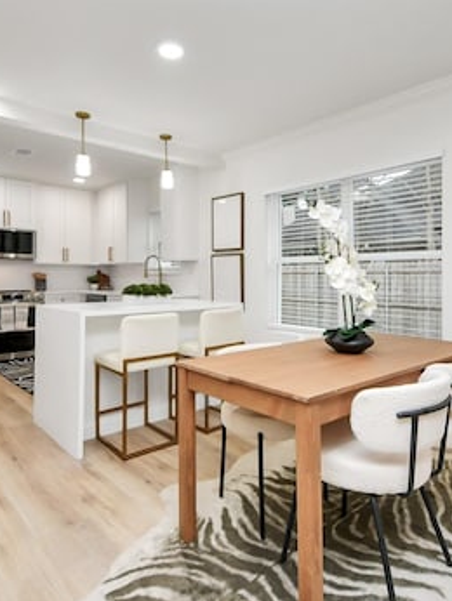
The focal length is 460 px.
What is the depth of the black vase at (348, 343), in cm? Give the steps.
Opposite edges: (324, 341), (373, 343)
Actual size ≈ 24.4 cm
Apparent size = √((373 − 324)² + (343 − 341)²) = 49 px
Depth = focal length × actual size ÷ apparent size = 460 × 24.4 ÷ 49 = 229.1 cm
